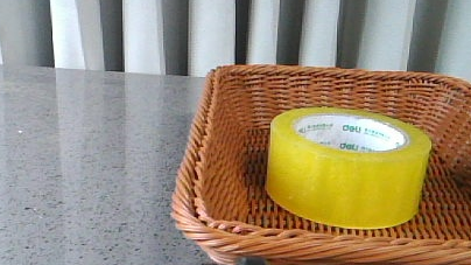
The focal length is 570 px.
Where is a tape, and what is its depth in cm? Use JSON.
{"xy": [348, 168], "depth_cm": 35.5}
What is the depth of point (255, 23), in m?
0.753
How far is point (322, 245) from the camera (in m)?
0.248
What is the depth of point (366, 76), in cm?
54.7
